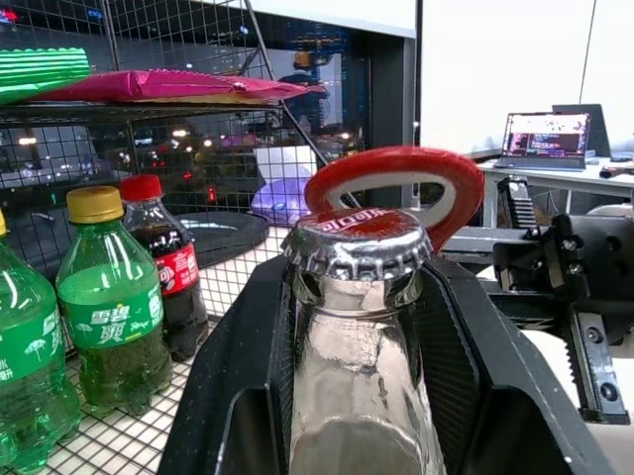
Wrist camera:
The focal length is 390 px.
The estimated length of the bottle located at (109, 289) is 154 mm.
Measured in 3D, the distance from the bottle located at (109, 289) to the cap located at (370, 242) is 223 mm.
